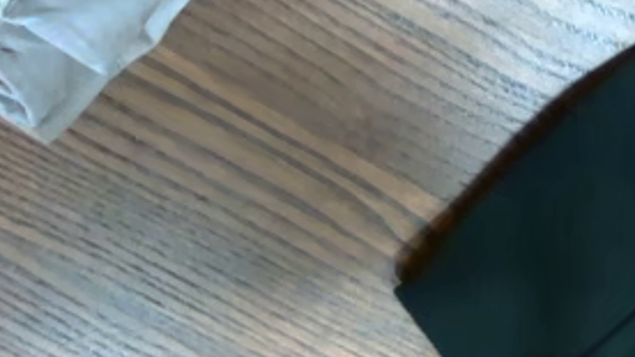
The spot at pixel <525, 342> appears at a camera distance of 20.5 centimeters.
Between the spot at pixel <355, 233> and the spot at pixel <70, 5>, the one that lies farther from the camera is the spot at pixel <355, 233>.
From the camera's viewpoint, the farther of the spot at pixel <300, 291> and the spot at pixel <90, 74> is the spot at pixel <300, 291>.
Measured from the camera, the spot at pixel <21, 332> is 23.4 centimeters away.
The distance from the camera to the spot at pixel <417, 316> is 21.4 centimeters.
